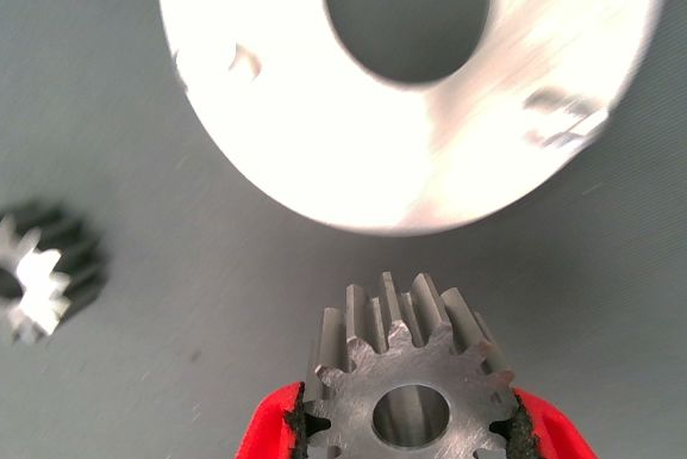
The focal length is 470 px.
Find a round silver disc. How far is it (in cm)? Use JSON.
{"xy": [331, 167], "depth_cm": 14.3}
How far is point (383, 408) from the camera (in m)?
0.096
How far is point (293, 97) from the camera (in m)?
0.136
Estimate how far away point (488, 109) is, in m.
0.135
